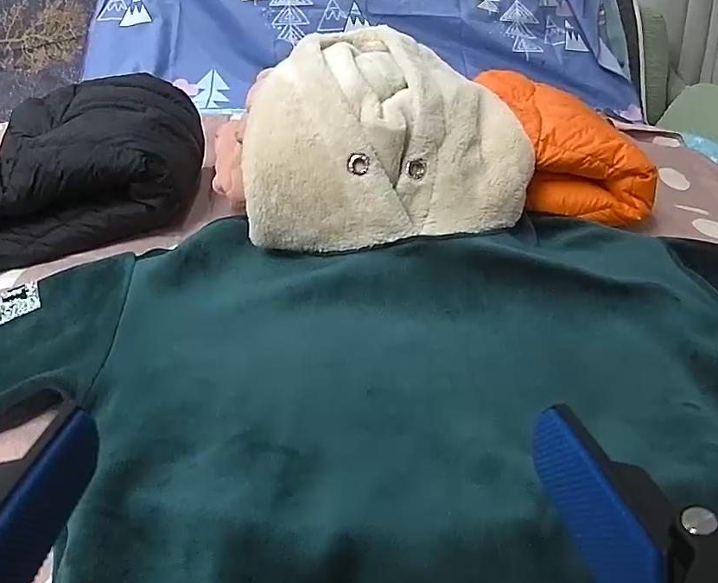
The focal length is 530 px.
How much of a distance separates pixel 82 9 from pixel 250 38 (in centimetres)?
47.2

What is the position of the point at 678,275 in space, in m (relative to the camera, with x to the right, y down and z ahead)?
(0.292, -0.010, 0.423)

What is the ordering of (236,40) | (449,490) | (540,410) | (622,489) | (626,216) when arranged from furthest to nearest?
(236,40), (626,216), (540,410), (449,490), (622,489)

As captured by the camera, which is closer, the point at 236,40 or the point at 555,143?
the point at 555,143

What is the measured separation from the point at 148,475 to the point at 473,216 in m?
0.324

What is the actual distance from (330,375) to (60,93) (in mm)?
513

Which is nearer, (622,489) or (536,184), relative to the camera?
(622,489)

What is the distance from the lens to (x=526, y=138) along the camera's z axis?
0.478 meters

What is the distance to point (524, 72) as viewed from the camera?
1.252 m

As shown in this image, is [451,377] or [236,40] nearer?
[451,377]

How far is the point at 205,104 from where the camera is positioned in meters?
1.155

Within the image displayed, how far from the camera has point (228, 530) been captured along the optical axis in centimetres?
22.7

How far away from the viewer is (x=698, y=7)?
50.84 inches

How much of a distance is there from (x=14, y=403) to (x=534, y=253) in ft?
1.343

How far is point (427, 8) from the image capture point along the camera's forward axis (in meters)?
1.215

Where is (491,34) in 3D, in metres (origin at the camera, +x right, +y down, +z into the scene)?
(0.355, -0.657, 1.240)

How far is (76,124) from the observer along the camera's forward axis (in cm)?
46.2

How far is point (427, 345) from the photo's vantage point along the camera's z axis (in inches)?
14.48

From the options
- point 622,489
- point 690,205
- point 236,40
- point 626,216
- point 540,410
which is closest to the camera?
point 622,489

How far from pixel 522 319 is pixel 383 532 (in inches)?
8.51

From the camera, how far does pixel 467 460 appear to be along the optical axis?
0.279 metres

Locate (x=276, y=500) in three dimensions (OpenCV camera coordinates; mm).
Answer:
(-38, 103, 245)

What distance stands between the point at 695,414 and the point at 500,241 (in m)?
0.221
